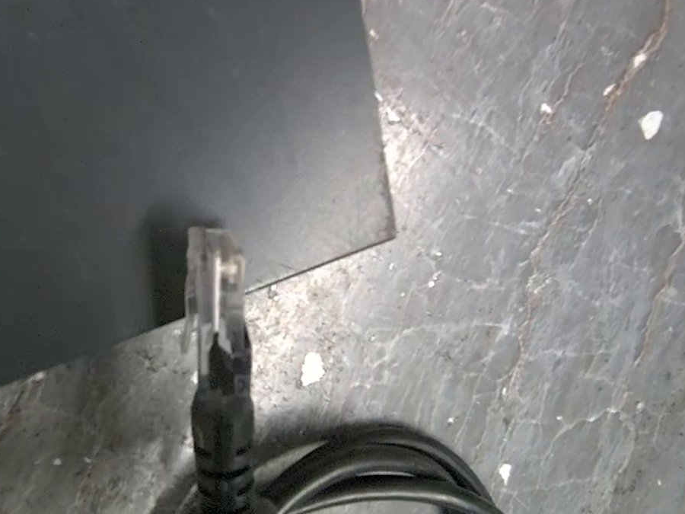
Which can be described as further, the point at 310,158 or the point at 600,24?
the point at 600,24

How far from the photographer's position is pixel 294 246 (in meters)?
0.088

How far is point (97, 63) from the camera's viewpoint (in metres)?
0.067

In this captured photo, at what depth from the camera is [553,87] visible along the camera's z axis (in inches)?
5.58

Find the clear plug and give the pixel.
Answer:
[215,280]

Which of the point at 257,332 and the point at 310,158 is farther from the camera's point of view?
the point at 257,332

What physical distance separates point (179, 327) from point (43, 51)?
58mm

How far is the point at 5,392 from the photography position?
90mm

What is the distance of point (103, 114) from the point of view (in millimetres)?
69

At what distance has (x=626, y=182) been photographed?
0.160 meters

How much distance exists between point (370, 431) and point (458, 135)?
2.82 inches

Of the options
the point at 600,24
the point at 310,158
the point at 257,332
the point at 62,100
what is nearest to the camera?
the point at 62,100

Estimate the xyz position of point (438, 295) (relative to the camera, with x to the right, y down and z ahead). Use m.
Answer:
(0.022, 0.009, 0.137)

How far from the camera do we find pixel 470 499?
0.143m

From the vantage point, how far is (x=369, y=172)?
0.092 metres

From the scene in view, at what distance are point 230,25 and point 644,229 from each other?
0.452 ft

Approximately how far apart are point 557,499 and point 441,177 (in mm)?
105

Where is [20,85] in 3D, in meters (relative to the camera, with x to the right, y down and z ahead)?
(-0.044, -0.022, 0.063)
